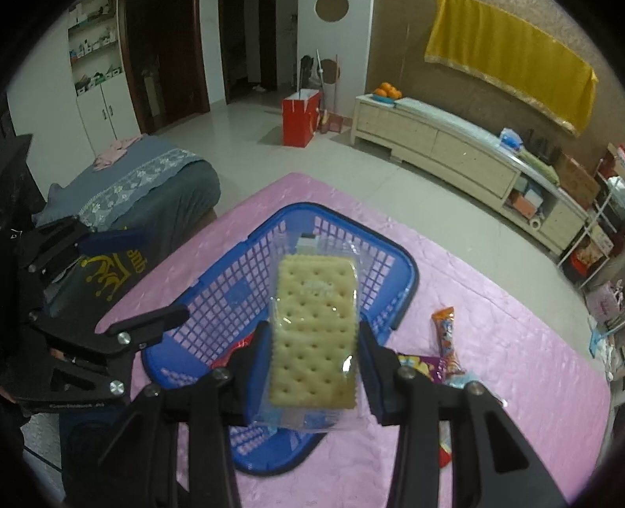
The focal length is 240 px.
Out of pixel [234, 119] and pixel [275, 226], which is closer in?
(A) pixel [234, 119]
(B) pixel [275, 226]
(B)
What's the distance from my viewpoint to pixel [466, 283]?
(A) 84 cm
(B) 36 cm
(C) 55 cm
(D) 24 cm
(B)
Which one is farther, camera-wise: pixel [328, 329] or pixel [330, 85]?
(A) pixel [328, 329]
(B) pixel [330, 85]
(B)
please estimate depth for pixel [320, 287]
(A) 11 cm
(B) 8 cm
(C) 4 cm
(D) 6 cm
(A)
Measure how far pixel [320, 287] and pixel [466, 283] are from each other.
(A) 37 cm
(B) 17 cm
(A)
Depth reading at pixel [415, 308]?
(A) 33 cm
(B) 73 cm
(A)
